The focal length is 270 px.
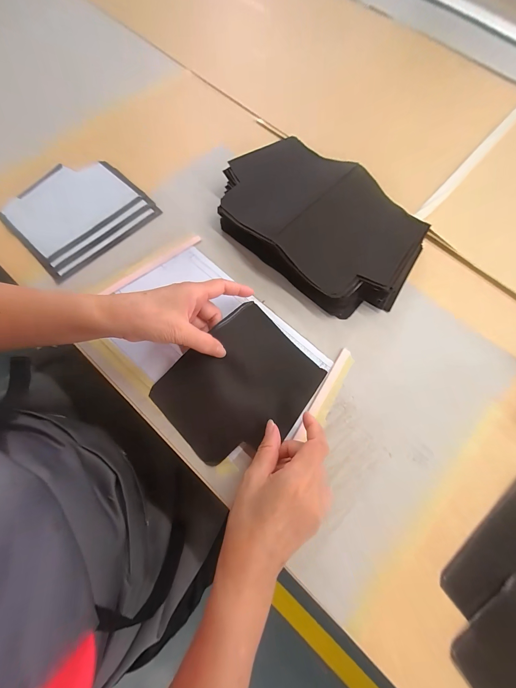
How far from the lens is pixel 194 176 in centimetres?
44.2

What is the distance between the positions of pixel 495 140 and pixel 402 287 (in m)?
0.341

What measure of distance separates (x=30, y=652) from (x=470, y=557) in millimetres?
373

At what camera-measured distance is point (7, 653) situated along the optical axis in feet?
0.511

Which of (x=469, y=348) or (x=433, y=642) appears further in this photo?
(x=469, y=348)

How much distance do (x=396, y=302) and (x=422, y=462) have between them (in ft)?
0.651

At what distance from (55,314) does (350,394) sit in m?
0.324

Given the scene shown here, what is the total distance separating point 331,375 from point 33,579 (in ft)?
1.023

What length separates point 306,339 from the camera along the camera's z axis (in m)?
0.351

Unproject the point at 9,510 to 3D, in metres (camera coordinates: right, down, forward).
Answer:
(-0.181, 0.121, 0.199)

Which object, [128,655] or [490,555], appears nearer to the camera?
[490,555]

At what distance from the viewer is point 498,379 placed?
0.343 metres

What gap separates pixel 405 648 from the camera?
0.259 meters

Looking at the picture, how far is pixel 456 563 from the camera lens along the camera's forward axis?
278 millimetres

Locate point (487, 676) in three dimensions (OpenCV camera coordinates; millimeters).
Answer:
(211, 306, 252)

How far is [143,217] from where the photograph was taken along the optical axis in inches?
15.76

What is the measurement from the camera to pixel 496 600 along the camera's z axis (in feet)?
0.876

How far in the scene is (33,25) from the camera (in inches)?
28.22

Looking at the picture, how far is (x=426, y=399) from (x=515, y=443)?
10.5 cm

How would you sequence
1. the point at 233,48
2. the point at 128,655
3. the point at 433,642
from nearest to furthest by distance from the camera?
the point at 433,642 → the point at 128,655 → the point at 233,48

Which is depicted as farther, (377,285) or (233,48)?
(233,48)

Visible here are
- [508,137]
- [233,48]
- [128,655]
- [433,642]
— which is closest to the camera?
[433,642]

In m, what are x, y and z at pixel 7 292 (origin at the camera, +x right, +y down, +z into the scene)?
(-0.235, -0.048, 0.258)
